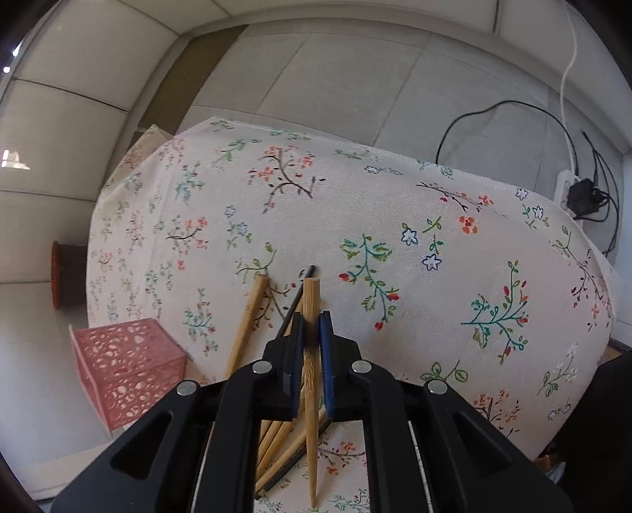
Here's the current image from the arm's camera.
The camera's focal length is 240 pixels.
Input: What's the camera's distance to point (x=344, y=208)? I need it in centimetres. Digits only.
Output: 13.9
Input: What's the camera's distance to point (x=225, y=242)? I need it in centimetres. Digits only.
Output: 17.5
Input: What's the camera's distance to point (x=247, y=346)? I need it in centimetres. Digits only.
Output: 16.7
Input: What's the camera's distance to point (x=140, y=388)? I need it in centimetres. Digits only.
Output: 15.0
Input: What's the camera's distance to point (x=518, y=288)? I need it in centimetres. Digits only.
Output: 9.9
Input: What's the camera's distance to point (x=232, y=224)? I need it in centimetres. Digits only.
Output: 17.2
